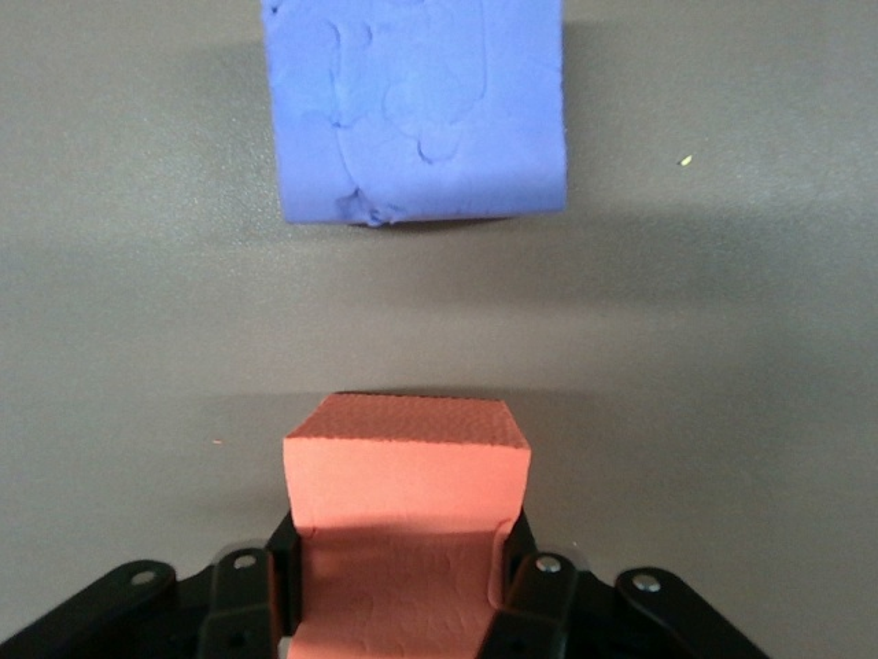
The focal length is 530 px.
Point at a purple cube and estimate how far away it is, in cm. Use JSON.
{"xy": [419, 107], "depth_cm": 10.8}
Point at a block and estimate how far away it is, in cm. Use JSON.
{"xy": [406, 529], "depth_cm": 13.1}
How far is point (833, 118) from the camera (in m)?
0.161
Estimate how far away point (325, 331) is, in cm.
17.9
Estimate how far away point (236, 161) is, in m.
0.169
